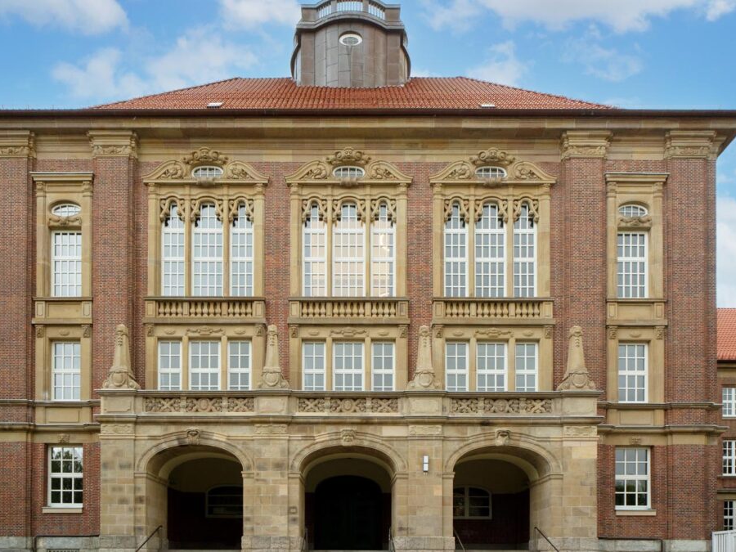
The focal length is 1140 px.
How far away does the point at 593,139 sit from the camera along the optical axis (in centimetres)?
3792

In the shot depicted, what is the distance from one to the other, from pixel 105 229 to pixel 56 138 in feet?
11.8

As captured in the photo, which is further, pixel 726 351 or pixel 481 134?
pixel 726 351

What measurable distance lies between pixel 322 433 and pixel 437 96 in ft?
45.8

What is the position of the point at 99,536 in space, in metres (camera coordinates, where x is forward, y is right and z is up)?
(34.64, -8.20, -7.94)

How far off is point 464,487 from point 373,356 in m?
5.98

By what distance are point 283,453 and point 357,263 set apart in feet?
24.4

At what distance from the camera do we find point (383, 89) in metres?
44.0

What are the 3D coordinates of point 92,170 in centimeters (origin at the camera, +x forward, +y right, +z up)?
(3790, -919, 352)

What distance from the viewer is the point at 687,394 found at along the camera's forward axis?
121 feet

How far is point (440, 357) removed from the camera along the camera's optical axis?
3714 centimetres

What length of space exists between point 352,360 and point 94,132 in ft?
37.4

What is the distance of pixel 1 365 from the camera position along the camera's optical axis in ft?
120

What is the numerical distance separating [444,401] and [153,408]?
8.75 meters

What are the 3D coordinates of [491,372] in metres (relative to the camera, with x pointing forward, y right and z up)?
(37.39, 4.03, -3.16)

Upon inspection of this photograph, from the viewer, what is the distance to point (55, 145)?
38.0m

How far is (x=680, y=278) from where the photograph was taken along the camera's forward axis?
37.6m

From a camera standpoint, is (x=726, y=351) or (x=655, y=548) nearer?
(x=655, y=548)

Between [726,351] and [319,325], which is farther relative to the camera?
[726,351]

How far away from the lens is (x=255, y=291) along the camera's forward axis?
37564mm

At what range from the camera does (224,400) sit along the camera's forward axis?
3412 cm
